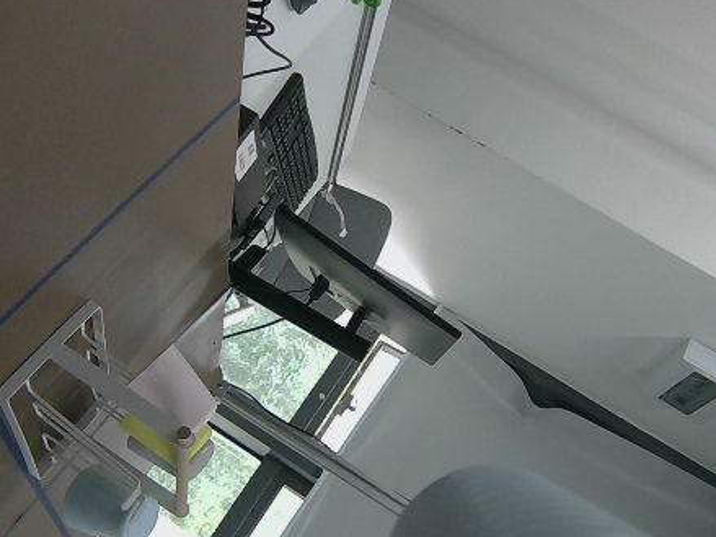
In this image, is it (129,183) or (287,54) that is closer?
(129,183)

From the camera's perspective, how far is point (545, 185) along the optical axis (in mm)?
2387

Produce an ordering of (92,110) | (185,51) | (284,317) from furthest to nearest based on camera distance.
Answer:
(284,317) > (185,51) > (92,110)

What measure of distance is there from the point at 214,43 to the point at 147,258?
0.26m

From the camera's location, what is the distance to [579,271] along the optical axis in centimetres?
257.2

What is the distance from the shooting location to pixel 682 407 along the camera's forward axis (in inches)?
105.76

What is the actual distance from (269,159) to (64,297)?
63.5 centimetres

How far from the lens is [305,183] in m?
1.59

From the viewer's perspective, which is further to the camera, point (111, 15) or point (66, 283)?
point (66, 283)

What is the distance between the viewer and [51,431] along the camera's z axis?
85.7 cm

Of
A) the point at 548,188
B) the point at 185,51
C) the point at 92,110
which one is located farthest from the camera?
the point at 548,188

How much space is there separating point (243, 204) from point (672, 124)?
68.51 inches

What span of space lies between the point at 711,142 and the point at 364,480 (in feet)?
5.40

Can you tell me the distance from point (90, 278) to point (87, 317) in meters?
0.04

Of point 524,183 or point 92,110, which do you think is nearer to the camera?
point 92,110

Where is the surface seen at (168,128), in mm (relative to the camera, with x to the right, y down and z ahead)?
(-181, -134, 726)

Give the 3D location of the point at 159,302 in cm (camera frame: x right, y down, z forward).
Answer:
(-25.3, 4.4, 95.9)

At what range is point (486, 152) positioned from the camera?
241.8 cm

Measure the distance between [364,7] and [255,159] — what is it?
0.45 meters

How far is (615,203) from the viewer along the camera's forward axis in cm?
237.0

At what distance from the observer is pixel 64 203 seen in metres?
0.63

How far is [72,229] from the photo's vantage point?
668mm

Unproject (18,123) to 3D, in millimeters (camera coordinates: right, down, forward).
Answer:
(-236, -101, 524)
